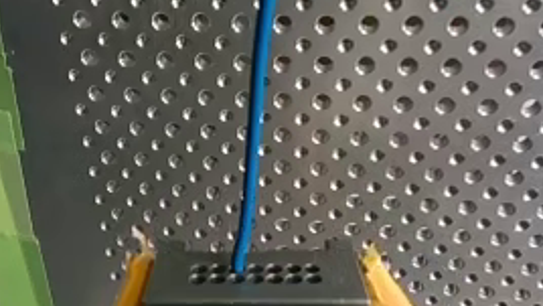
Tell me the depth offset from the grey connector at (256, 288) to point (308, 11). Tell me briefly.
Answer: Estimated 7.0 in.
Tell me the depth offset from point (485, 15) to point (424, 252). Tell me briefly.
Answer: Estimated 2.7 in.
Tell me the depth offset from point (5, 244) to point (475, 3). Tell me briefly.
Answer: Estimated -4.2 in.
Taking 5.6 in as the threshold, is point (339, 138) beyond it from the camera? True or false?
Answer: true
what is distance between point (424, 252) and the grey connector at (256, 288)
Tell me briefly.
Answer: About 10.2 in apart.
